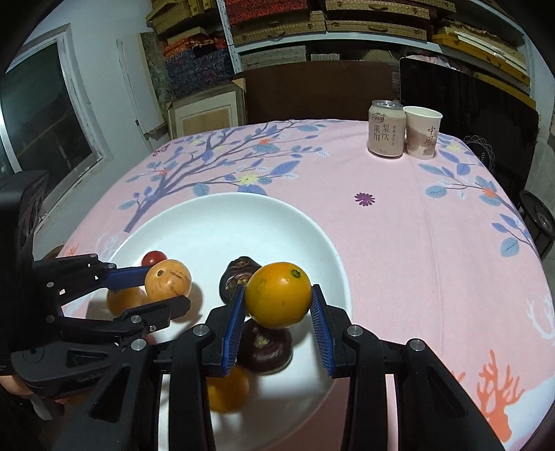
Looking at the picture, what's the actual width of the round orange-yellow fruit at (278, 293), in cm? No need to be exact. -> 4 centimeters
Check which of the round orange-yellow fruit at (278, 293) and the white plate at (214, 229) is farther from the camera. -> the white plate
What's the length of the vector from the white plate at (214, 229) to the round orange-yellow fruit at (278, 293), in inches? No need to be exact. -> 6 inches
